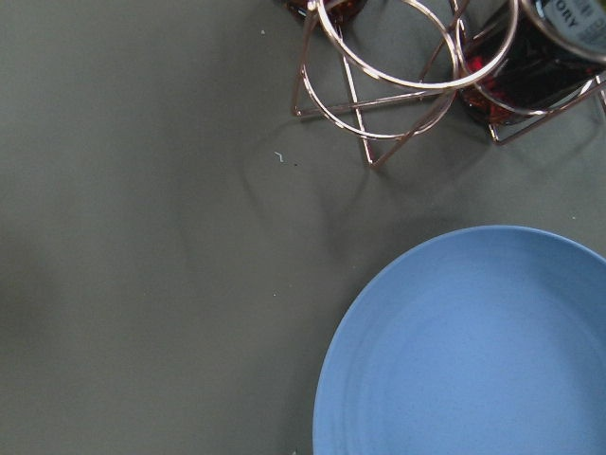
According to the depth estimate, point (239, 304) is 26.8 cm from the camera.
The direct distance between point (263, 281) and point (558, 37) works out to 19.5 cm.
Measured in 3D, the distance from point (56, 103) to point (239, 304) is 16.9 cm.
